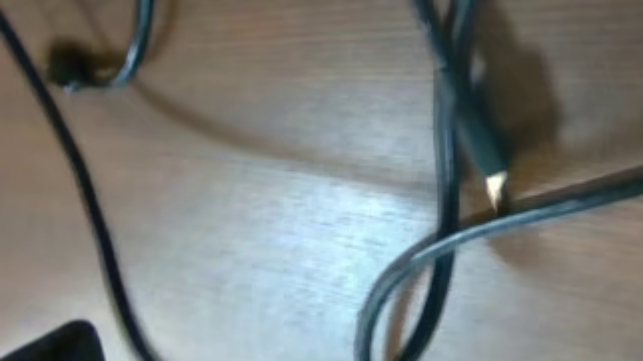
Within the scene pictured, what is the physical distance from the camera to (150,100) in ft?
0.85

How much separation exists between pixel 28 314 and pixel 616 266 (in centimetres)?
42.8

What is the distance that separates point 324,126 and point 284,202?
4.0 cm

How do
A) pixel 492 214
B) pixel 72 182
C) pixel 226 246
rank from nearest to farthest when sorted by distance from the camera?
pixel 492 214, pixel 226 246, pixel 72 182

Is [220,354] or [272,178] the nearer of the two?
[272,178]

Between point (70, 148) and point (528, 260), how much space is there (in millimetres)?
232

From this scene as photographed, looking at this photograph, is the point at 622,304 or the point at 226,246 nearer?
the point at 622,304

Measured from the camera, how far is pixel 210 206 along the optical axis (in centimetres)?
26.3

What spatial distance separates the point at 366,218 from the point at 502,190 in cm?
5.4

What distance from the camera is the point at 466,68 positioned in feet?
0.51

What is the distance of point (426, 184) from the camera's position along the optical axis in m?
0.18

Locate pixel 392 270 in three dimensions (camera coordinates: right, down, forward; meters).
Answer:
(0.023, 0.028, 0.206)

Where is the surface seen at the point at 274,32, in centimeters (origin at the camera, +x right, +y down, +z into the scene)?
(-1.4, -4.5, 19.7)

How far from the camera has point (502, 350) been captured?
18.9 centimetres

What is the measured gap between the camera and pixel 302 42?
0.19 meters

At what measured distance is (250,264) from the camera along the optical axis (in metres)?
0.26

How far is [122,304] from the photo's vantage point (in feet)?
1.18

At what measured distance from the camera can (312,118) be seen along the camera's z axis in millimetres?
202

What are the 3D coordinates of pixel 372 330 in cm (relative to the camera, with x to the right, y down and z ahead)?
(1.8, 5.1, 22.6)

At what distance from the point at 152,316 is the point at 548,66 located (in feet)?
0.85

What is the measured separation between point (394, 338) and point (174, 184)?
112 millimetres

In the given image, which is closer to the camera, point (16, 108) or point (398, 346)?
point (398, 346)

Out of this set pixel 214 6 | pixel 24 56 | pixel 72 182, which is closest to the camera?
pixel 214 6
